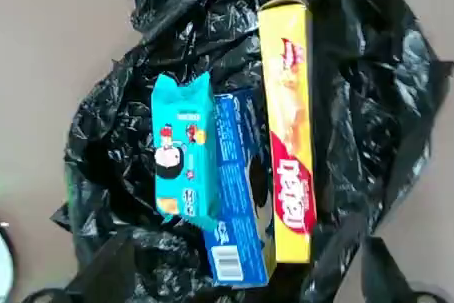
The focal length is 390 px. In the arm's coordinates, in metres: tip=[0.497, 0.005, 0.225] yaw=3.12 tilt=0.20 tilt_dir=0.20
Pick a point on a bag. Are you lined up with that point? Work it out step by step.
Bag: pixel (379, 78)
Going straight down, the gripper lands at: (298, 155)
Error right in the image ≈ 0.057 m
Error up in the image ≈ 0.055 m
Image right, in the arm's axes = (cos(yaw), sin(yaw)) = (cos(3.12), sin(3.12)) = (-1.000, 0.022)
Image up, in the arm's axes = (-sin(yaw), cos(yaw)) = (-0.022, -1.000)
Move = error right × image right + error up × image up = 0.057 × (-1.000, 0.022) + 0.055 × (-0.022, -1.000) = (-0.058, -0.054) m
Target = tip + move = (0.497, 0.005) + (-0.058, -0.054) = (0.439, -0.049) m
Distance to move = √((-0.058)² + (-0.054)²) = 0.079 m
Lined up (within 0.02 m)? 0.079 ≥ 0.02, so no
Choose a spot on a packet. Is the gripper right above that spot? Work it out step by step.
Packet: pixel (283, 18)
Going straight down, the gripper lands at: (298, 155)
Error right in the image ≈ -0.012 m
Error up in the image ≈ 0.099 m
Image right, in the arm's axes = (cos(yaw), sin(yaw)) = (cos(3.12), sin(3.12)) = (-1.000, 0.022)
Image up, in the arm's axes = (-sin(yaw), cos(yaw)) = (-0.022, -1.000)
Move = error right × image right + error up × image up = -0.012 × (-1.000, 0.022) + 0.099 × (-0.022, -1.000) = (0.010, -0.099) m
Target = tip + move = (0.497, 0.005) + (0.010, -0.099) = (0.507, -0.094) m
Distance to move = √(0.010² + (-0.099)²) = 0.100 m
Lined up (within 0.02 m)? 0.100 ≥ 0.02, so no
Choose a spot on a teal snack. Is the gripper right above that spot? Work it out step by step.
Teal snack: pixel (183, 110)
Going straight down, the gripper lands at: (298, 155)
Error right in the image ≈ -0.092 m
Error up in the image ≈ 0.030 m
Image right, in the arm's axes = (cos(yaw), sin(yaw)) = (cos(3.12), sin(3.12)) = (-1.000, 0.022)
Image up, in the arm's axes = (-sin(yaw), cos(yaw)) = (-0.022, -1.000)
Move = error right × image right + error up × image up = -0.092 × (-1.000, 0.022) + 0.030 × (-0.022, -1.000) = (0.091, -0.032) m
Target = tip + move = (0.497, 0.005) + (0.091, -0.032) = (0.588, -0.027) m
Distance to move = √(0.091² + (-0.032)²) = 0.096 m
Lined up (within 0.02 m)? 0.096 ≥ 0.02, so no
